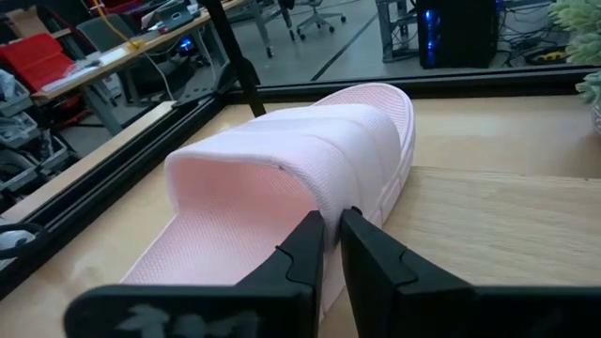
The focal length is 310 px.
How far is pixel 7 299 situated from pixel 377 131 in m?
0.34

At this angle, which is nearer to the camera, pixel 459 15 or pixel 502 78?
pixel 502 78

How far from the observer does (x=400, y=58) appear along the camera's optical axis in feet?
8.12

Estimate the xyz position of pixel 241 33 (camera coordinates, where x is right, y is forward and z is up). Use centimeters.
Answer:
(-82.7, 417.5, 189.6)

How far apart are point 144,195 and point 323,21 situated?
3.93 metres

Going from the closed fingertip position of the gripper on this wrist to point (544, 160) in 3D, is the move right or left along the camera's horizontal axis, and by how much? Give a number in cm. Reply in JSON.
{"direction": "right", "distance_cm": 15.6}

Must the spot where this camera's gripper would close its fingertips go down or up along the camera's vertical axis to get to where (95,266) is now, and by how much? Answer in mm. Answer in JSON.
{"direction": "down", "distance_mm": 64}

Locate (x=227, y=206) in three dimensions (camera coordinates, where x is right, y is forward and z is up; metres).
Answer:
(-0.040, 0.164, -0.019)

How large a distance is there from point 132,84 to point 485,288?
2.70 m

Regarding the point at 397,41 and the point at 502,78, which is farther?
the point at 397,41

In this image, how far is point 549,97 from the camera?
25.5 cm

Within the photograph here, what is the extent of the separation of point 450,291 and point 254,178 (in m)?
0.12

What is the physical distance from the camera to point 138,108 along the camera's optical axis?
2375 millimetres

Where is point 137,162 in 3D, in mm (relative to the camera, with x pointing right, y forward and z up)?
(-191, 351, 9)

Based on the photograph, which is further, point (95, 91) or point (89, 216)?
point (95, 91)

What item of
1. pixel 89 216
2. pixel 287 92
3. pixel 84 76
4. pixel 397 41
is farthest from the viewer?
pixel 397 41

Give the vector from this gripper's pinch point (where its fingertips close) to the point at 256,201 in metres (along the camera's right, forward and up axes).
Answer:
(-0.034, 0.052, 0.002)

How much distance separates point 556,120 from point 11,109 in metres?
1.91

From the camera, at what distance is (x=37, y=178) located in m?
1.49

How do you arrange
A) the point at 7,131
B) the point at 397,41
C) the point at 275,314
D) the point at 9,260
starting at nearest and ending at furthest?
the point at 275,314 → the point at 9,260 → the point at 7,131 → the point at 397,41

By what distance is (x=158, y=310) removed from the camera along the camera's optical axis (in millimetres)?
35

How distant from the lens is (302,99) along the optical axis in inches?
15.29

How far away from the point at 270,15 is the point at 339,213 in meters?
3.99

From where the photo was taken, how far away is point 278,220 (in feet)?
0.52

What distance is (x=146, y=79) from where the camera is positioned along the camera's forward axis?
2.30 m

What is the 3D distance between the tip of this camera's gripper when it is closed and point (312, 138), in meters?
0.04

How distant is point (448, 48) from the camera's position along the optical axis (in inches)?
83.83
